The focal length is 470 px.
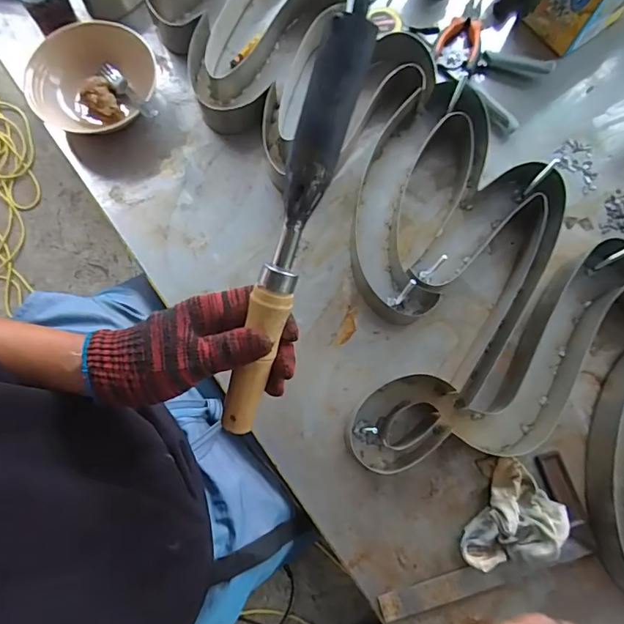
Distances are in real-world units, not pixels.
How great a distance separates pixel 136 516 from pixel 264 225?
1.243 feet

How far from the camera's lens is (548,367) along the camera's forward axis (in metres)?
0.582

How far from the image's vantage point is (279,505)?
1.759ft

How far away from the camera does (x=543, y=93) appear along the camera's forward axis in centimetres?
68.9

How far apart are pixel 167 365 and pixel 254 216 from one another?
34.2 cm

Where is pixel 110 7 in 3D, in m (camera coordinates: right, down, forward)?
(-0.295, -0.445, 0.680)

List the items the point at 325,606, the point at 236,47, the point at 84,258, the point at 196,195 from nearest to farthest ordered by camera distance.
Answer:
the point at 196,195
the point at 236,47
the point at 325,606
the point at 84,258

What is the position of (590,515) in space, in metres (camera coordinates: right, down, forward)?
(0.324, 0.237, 0.547)

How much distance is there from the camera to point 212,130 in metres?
0.643

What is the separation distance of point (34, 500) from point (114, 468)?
0.080 m

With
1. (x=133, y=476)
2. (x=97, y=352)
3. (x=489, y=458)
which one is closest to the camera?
(x=97, y=352)

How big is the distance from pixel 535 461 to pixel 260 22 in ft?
2.359

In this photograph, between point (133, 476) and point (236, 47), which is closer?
point (133, 476)

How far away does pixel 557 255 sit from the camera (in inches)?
24.67

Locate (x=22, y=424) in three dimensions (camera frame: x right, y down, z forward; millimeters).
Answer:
(-187, 73, 296)

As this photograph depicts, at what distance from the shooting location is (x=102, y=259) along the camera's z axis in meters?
1.392

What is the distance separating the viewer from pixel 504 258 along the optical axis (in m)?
0.616

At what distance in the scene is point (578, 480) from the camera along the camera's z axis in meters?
0.558

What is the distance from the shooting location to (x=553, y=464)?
55.4cm

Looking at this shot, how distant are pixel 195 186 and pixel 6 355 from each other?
1.209 ft

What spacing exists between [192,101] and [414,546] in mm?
641

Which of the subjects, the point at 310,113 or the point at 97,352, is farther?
the point at 97,352

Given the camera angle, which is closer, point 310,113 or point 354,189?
point 310,113
